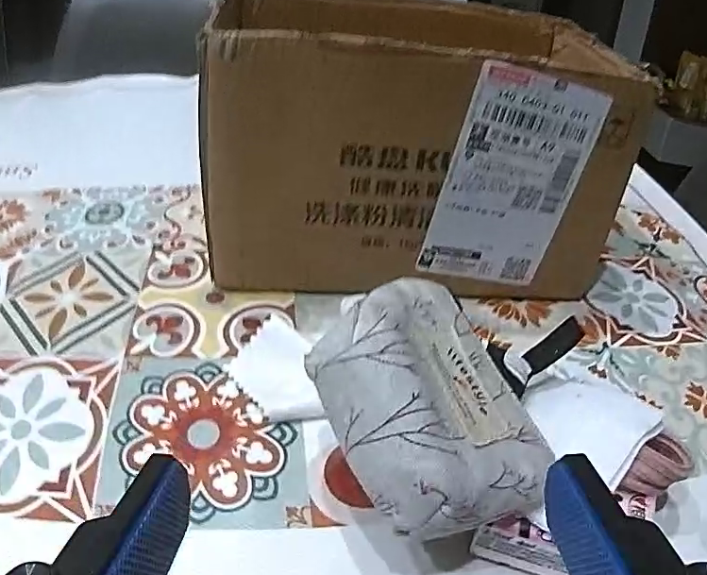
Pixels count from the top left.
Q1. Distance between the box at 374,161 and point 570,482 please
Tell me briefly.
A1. Roughly 21.3cm.

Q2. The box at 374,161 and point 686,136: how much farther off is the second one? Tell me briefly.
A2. 179.4cm behind.

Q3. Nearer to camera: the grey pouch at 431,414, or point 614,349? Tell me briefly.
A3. The grey pouch at 431,414, I think.

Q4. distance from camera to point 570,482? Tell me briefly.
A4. The camera is 10.1cm from point 570,482.

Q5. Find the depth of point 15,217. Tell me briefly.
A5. 38.6cm or so.

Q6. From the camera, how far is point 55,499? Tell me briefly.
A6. The depth is 21.4cm.

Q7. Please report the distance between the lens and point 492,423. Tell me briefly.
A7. 18.8cm from the camera.

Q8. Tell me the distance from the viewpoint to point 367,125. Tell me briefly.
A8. About 27.3cm.

